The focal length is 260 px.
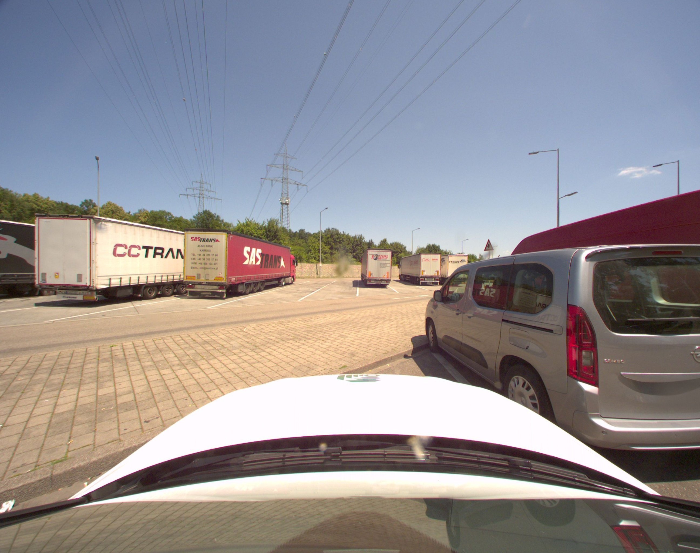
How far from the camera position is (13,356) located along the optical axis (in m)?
4.86

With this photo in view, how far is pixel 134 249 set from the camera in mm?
13444

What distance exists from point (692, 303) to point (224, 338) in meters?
7.00

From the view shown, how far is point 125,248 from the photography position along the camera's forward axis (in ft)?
42.3

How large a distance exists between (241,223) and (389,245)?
129 ft

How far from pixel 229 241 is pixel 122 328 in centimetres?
848

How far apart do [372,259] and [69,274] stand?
20.9 metres

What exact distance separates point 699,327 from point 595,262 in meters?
0.79

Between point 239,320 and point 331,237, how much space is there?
49.9 m

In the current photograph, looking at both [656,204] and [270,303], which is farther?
[270,303]

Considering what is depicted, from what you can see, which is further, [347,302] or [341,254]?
[341,254]

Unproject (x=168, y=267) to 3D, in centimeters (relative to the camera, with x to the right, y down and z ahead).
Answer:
(-1132, -41, 1588)

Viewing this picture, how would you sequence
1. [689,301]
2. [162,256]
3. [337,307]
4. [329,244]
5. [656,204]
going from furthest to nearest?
[329,244]
[162,256]
[337,307]
[656,204]
[689,301]

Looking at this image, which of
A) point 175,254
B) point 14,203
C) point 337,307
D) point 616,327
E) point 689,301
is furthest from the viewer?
point 14,203

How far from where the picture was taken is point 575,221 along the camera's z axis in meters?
5.03

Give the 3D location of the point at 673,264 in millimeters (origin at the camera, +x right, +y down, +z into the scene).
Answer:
(2613, -83, 2145)

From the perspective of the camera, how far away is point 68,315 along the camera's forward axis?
1006cm

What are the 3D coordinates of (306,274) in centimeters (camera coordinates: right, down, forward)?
(-874, -3, 4693)

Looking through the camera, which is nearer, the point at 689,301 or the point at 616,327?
the point at 616,327

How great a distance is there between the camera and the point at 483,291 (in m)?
3.65

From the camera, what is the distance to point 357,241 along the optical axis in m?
60.4

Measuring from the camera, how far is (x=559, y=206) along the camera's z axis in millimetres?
22719

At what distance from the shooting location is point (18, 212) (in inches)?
2813
